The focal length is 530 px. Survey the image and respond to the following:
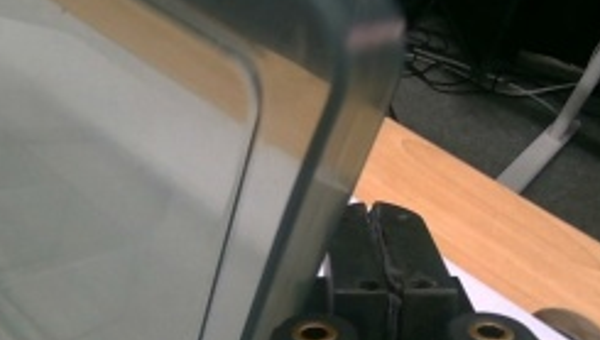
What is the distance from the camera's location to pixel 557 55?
176.7cm

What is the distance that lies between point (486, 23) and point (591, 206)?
1.926 feet

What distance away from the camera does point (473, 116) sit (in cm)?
157.7

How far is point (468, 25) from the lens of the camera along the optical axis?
1630mm

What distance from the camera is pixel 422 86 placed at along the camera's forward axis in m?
1.65

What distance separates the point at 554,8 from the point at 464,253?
167.2 cm

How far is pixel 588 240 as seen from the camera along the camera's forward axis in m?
0.30

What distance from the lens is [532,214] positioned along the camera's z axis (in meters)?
0.31

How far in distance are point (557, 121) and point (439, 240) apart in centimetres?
136.8

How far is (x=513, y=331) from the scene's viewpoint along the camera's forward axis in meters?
0.07

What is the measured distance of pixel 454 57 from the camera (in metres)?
1.80

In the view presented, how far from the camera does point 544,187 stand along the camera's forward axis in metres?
1.38

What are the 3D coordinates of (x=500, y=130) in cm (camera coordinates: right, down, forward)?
(58.5, -11.3, 153.9)

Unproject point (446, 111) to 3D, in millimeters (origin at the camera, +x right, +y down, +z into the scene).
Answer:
(434, -171, 1570)

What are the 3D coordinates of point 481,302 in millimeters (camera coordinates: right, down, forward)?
(80, 59, 229)
